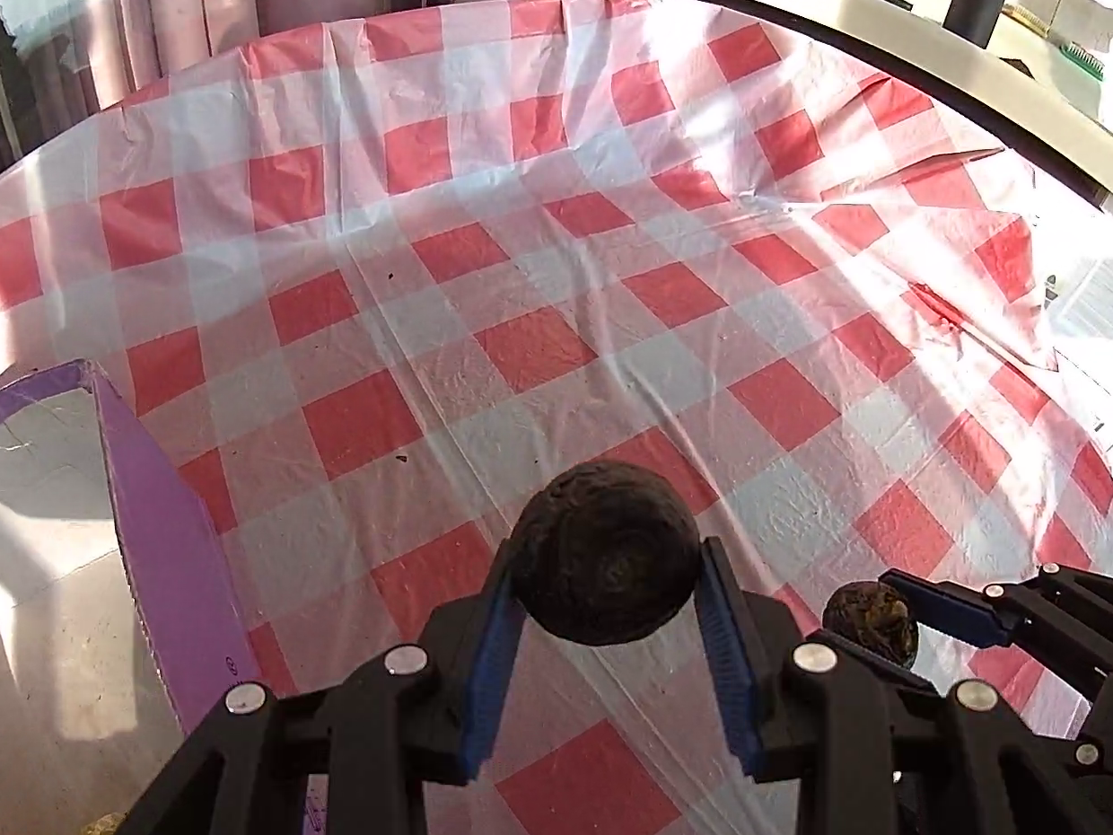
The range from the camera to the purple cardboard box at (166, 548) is 14 cm.
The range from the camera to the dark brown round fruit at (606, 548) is 10 cm.
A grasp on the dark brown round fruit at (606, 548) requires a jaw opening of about 4 cm.
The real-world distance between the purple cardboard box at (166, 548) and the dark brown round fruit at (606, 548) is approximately 16 cm.
